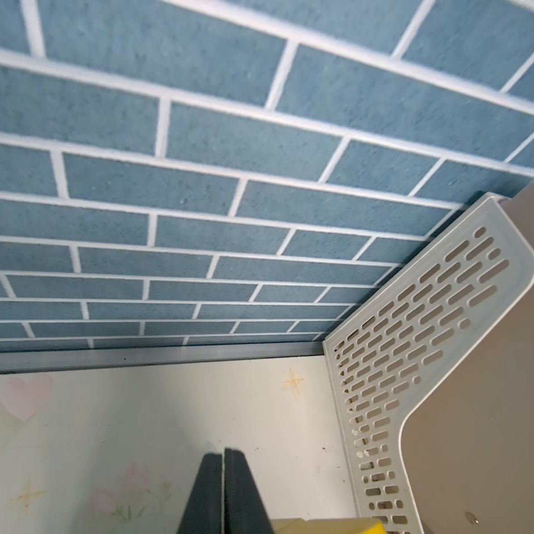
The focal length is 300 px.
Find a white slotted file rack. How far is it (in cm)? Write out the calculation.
Pixel: (397, 347)
Endpoints: (352, 484), (478, 199)
Apparent span = sqrt((478 - 352)^2 + (484 - 199)^2) = 312 px
Real span: about 32.5 cm
Distance = focal length * real span / apparent span = 300 * 32.5 / 312 = 31.2 cm
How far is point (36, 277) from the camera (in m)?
0.276
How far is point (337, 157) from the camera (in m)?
0.224
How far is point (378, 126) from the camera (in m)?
0.209
